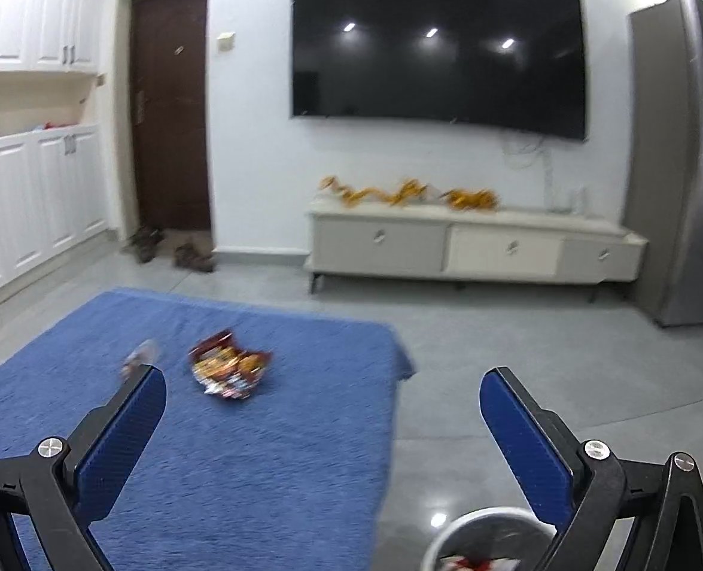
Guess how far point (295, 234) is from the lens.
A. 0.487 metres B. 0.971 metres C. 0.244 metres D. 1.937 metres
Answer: D.
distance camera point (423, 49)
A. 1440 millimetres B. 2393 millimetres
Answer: A.
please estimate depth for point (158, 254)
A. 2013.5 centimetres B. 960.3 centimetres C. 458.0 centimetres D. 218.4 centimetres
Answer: D.
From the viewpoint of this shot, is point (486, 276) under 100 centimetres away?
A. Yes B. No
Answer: B.
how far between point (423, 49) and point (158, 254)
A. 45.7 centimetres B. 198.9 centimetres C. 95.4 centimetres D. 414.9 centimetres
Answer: B.
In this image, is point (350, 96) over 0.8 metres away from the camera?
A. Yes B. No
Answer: A.
